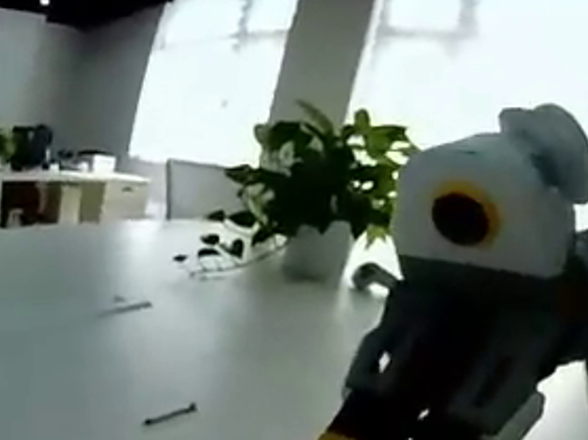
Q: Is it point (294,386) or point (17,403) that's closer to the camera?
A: Between point (294,386) and point (17,403), the lens is nearest to point (17,403).
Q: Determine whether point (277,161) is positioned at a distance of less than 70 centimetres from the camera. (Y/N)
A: N
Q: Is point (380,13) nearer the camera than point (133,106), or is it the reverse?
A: Of the two, point (380,13) and point (133,106), the one nearest the camera is point (380,13).
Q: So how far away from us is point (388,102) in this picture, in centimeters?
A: The range from the camera to point (388,102) is 273 centimetres.
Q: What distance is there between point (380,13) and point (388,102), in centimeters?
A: A straight line from point (380,13) to point (388,102) would be 66 centimetres long.
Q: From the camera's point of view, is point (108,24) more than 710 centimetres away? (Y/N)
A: N
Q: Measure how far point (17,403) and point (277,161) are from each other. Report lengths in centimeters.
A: In the real scene, point (17,403) and point (277,161) are separated by 73 centimetres, point to point.
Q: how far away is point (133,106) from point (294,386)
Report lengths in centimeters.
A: From point (294,386) to point (133,106) it is 435 centimetres.
